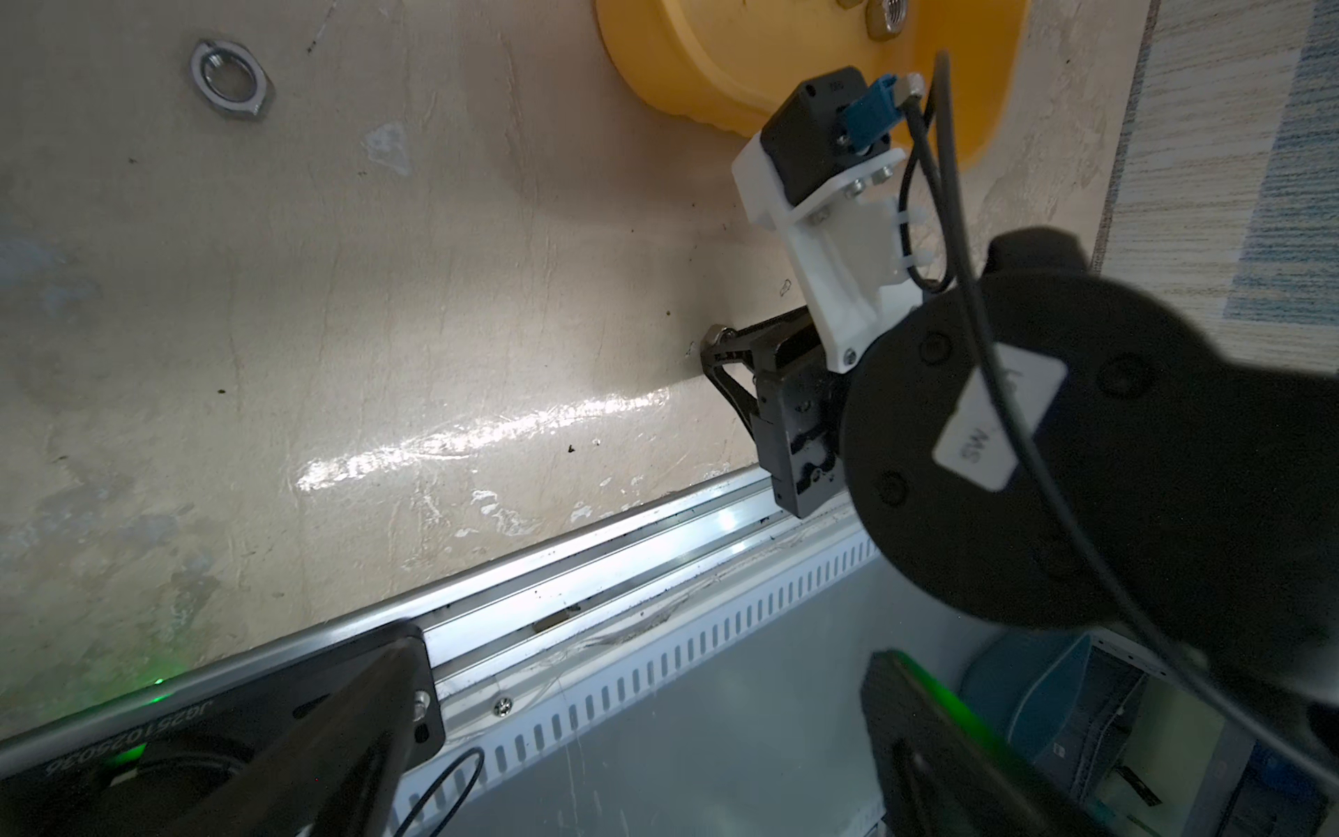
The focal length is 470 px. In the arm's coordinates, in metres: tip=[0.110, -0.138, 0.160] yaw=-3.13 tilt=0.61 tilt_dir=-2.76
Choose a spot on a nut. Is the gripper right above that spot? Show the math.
Nut: pixel (230, 79)
Where the gripper would land: (472, 449)
Offset right in the image ~ -0.062 m
Offset up in the image ~ 0.131 m
Image right, in the arm's axes = (cos(yaw), sin(yaw)) = (cos(-3.13), sin(-3.13)) = (-1.000, -0.012)
Image up, in the arm's axes = (-sin(yaw), cos(yaw)) = (0.012, -1.000)
Move = offset right * image right + offset up * image up = -0.062 * (-1.000, -0.012) + 0.131 * (0.012, -1.000) = (0.064, -0.130) m
New position = tip + move = (0.110, -0.138) + (0.064, -0.130) = (0.174, -0.268) m
Length of the move = sqrt(0.064**2 + (-0.130)**2) = 0.145 m
Lined up (within 0.02 m)? 0.145 >= 0.02, so no
